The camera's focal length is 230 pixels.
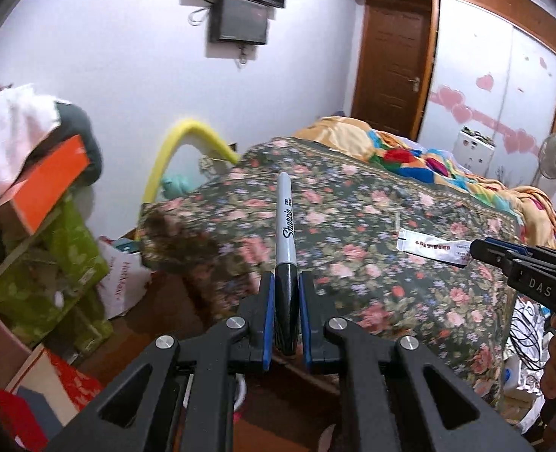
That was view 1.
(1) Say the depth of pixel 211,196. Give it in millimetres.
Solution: 575
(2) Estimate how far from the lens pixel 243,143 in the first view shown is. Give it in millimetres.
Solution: 1490
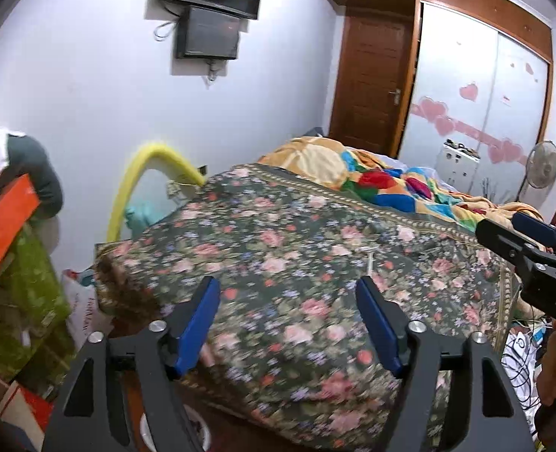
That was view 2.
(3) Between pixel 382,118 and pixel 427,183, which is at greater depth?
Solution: pixel 382,118
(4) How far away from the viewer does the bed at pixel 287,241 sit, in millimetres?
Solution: 557
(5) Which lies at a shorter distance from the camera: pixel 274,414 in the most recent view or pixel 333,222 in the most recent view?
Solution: pixel 274,414 in the most recent view
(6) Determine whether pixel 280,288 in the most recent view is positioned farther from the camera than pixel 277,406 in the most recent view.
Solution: yes
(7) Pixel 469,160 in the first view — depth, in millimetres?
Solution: 1343
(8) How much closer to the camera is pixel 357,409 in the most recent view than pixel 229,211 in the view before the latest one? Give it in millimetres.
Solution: 263
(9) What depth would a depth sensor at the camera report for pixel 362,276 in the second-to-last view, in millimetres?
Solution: 415
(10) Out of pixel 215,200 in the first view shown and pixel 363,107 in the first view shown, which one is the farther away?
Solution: pixel 363,107 in the first view shown
